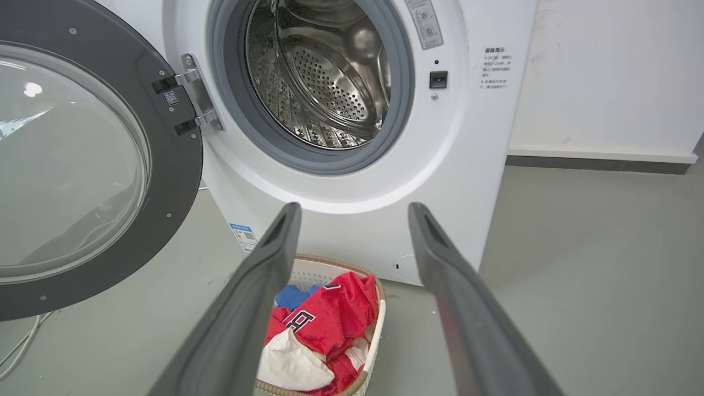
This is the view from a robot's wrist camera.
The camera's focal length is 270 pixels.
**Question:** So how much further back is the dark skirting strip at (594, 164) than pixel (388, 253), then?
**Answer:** ~311 mm.

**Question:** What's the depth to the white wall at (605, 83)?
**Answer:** ~763 mm.

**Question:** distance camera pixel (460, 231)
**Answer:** ~488 mm.

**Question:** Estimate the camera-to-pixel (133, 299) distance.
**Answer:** ~760 mm.

